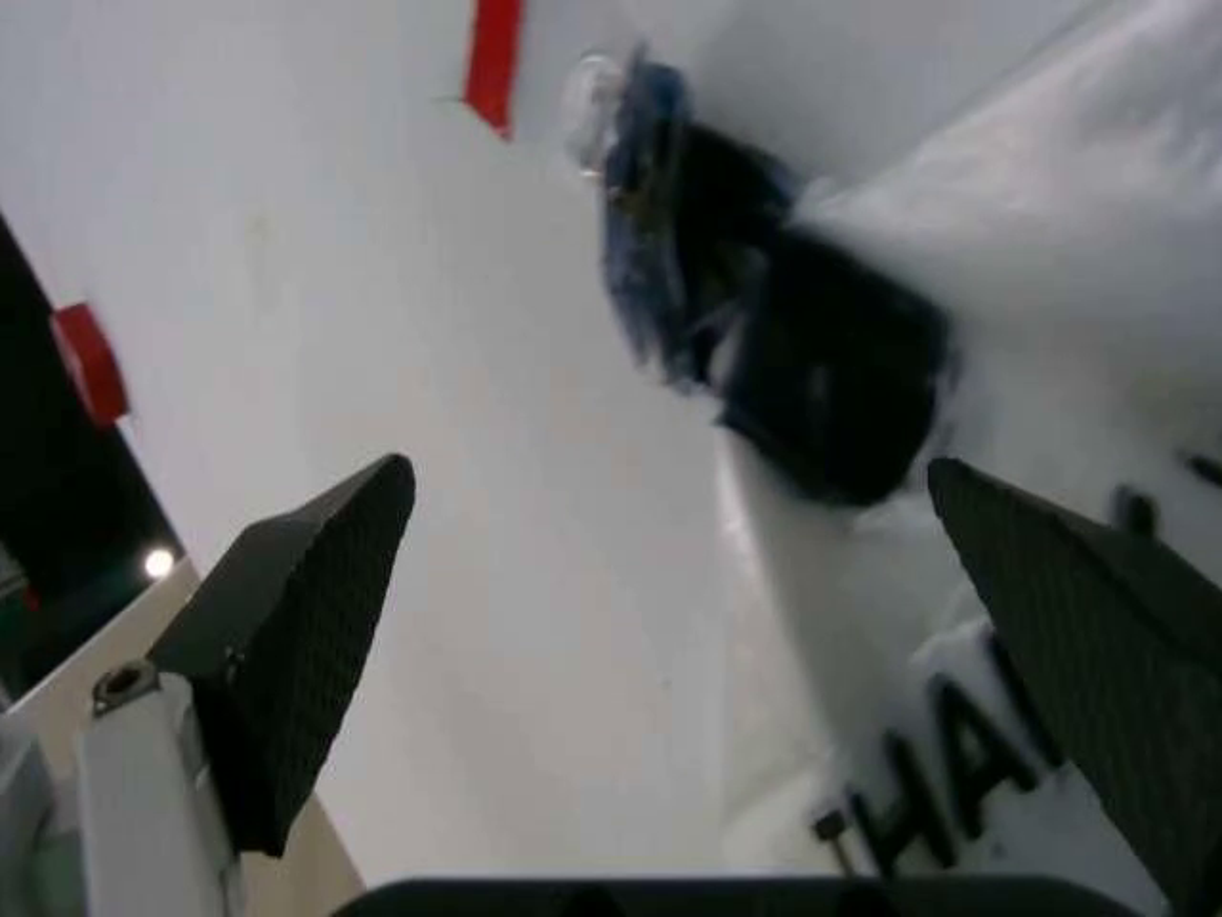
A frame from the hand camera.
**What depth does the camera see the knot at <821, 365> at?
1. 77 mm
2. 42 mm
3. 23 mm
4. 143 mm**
4

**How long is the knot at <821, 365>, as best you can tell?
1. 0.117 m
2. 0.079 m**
1

